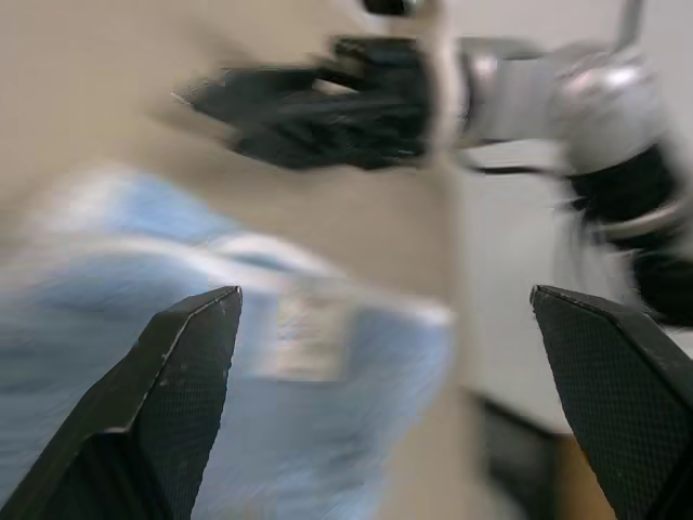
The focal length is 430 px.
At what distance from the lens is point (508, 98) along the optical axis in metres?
0.24

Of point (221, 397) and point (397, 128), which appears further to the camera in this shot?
point (397, 128)

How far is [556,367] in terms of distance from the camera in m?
0.09

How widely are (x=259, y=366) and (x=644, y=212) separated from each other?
9.99 inches

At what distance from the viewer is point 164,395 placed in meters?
0.06

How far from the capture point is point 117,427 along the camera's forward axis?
56 mm

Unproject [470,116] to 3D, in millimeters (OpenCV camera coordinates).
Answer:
(71, -84, 246)

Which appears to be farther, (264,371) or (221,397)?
(264,371)

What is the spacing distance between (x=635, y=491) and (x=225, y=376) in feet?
0.26

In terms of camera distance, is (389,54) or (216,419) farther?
(389,54)

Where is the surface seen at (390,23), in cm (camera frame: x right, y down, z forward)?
(2.3, -12.4, 22.0)

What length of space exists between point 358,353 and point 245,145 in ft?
0.37

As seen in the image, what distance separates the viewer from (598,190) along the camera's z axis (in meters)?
0.28

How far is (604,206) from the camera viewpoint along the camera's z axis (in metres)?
0.28

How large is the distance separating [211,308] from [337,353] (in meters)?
0.13

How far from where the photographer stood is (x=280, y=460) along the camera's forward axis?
163mm

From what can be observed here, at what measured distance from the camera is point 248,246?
0.693 feet

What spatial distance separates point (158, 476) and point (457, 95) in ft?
0.69

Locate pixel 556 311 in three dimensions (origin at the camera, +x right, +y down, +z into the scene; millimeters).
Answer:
(46, 11, 94)

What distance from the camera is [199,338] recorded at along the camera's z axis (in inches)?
3.11

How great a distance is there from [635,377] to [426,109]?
17.1 centimetres
